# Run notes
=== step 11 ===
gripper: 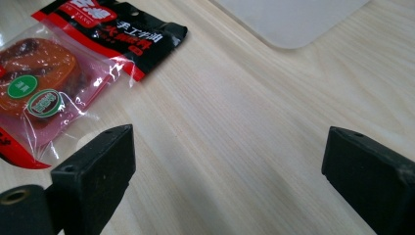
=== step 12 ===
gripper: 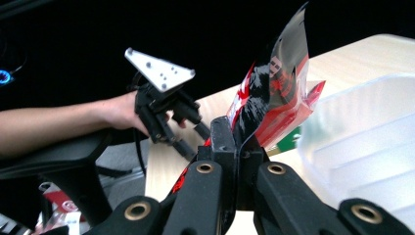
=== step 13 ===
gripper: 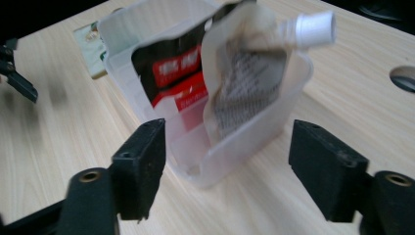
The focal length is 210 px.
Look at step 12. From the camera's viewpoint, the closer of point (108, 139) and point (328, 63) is point (108, 139).
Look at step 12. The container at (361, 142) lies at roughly 23 centimetres from the camera.
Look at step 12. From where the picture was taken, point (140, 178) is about 129 centimetres away.
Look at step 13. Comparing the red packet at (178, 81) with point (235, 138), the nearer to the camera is point (235, 138).
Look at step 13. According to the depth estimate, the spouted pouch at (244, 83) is 17 centimetres from the camera.
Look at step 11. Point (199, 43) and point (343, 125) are 12 centimetres apart.
